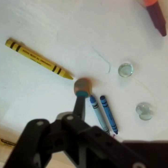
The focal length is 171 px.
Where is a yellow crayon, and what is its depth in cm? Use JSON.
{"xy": [38, 60], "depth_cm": 20.1}
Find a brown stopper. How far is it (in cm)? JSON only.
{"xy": [82, 84], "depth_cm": 21.5}
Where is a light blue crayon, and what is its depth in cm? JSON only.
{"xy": [99, 114], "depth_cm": 25.4}
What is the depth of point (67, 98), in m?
0.245
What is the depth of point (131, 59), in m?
0.198
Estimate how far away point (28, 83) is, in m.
0.232
